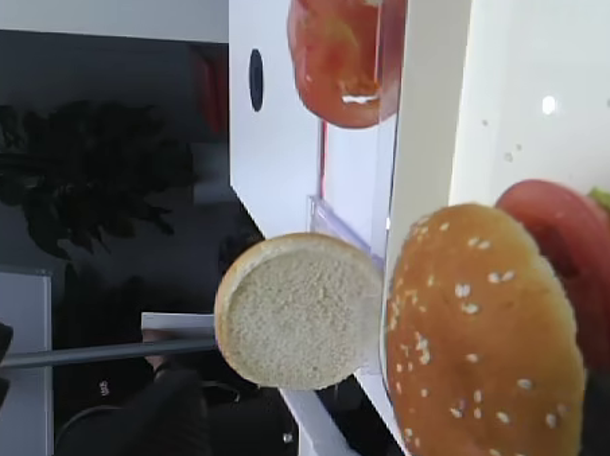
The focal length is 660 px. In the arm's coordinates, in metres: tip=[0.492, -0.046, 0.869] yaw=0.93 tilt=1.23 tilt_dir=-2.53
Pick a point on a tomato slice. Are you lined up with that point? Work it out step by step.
Tomato slice: at (579, 275)
Going straight down, the gripper lands at: (569, 400)
Offset right in the image: about -0.021 m
Offset up in the image: about 0.023 m
Image right, in the arm's axes = (cos(yaw), sin(yaw)) = (cos(0.93), sin(0.93)) = (0.598, 0.802)
Image up, in the arm's axes = (-sin(yaw), cos(yaw)) = (-0.802, 0.598)
Move = offset right * image right + offset up * image up = -0.021 * (0.598, 0.802) + 0.023 * (-0.802, 0.598) = (-0.031, -0.003) m
Target = tip + move = (0.492, -0.046) + (-0.031, -0.003) = (0.461, -0.049) m
Distance to move = sqrt((-0.031)^2 + (-0.003)^2) = 0.031 m
Lined up (within 0.02 m)? 0.031 >= 0.02, so no
